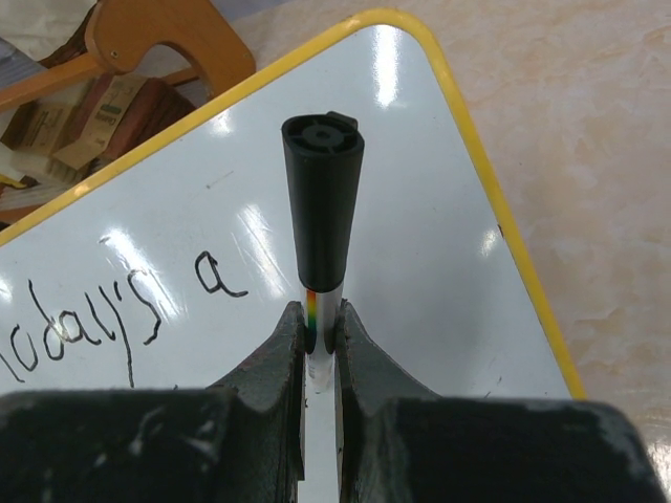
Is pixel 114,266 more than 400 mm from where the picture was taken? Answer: No.
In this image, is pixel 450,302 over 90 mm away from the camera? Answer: Yes.
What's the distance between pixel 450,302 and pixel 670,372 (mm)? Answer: 160
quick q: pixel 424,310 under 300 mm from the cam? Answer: Yes.
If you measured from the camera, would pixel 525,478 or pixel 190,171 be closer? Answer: pixel 525,478
